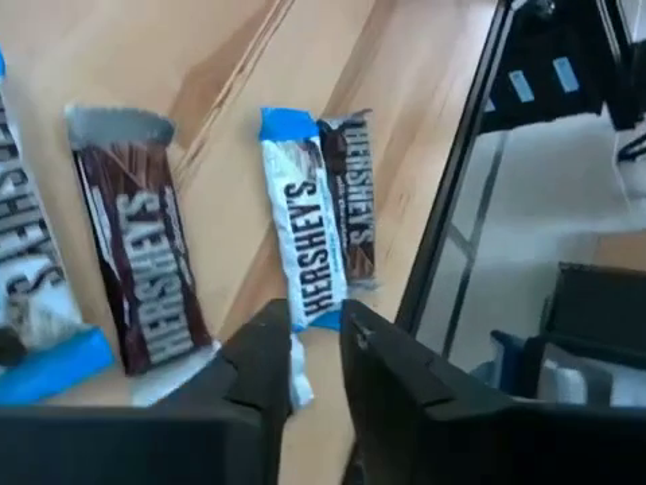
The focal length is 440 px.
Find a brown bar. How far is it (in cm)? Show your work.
Location: (357, 189)
Edge pixels: (343, 117), (353, 289)
Apparent size = sqrt((353 - 343)^2 + (289 - 117)^2) = 172 px
Physical size: about 7.7 cm
Depth = focal length * physical size / apparent size = 440 * 7.7 / 172 = 19.7 cm
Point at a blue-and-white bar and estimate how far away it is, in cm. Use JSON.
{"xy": [303, 231], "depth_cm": 17.7}
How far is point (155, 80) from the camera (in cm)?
13.8
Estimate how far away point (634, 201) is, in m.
3.49
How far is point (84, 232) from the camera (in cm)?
12.5
